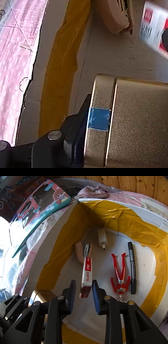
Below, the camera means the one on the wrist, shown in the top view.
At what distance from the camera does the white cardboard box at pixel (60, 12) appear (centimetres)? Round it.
14 cm
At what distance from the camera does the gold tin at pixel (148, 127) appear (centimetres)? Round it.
8 cm
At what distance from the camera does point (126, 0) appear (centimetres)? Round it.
22 cm
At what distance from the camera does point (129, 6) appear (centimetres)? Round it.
21 cm
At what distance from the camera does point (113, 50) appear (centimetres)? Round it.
22 cm
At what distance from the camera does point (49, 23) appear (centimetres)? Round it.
13 cm
